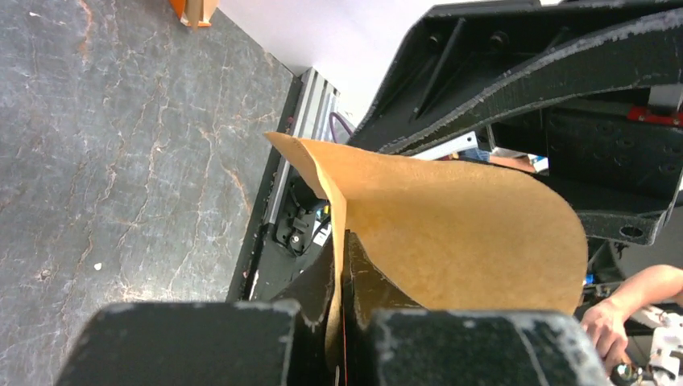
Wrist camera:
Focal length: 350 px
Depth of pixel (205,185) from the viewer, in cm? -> Depth: 47.7 centimeters.
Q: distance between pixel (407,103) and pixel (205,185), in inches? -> My estimate is 15.6 inches.
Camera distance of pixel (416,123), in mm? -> 138 millimeters from the camera.
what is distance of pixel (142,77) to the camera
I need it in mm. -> It's roughly 454 millimeters from the lens.
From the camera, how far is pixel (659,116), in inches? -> I'd estimate 5.0 inches.
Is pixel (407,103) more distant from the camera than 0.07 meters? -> Yes
